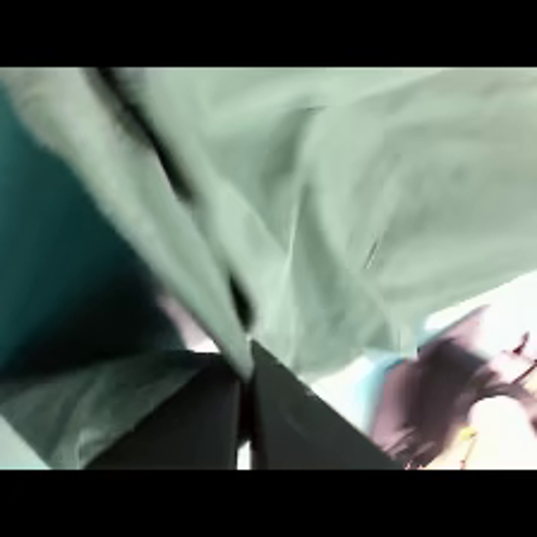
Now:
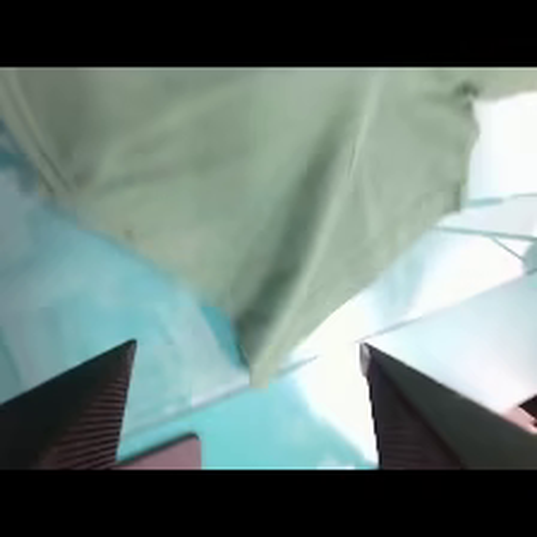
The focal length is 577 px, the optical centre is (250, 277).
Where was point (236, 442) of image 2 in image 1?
out of view
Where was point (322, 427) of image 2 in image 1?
out of view
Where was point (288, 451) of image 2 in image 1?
out of view
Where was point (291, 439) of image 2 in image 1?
out of view
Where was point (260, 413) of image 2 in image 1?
out of view
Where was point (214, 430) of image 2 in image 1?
out of view
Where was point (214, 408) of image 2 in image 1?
out of view
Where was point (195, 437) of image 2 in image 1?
out of view
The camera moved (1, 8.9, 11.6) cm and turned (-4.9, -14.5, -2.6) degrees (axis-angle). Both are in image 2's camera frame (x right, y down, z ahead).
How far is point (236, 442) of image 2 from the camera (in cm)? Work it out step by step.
In image 1: out of view, so can't triangulate
Depth ~ 36.3 cm
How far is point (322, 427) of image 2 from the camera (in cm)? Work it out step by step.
In image 1: out of view, so can't triangulate
Depth ~ 40.3 cm
